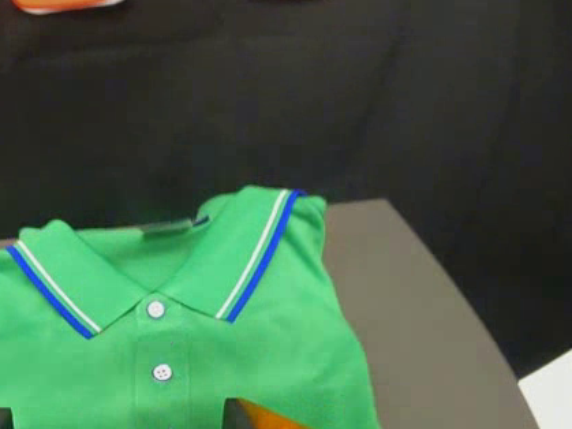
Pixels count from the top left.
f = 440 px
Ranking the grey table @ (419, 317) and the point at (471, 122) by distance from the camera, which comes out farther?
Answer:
The point at (471, 122)
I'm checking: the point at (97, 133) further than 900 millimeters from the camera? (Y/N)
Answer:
N
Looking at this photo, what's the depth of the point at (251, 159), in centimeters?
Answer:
78.7 centimeters
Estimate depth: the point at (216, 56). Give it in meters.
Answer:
0.640 meters
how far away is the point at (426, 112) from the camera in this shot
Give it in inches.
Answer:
34.7 inches
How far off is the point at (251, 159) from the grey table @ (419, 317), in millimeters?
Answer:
533 millimeters
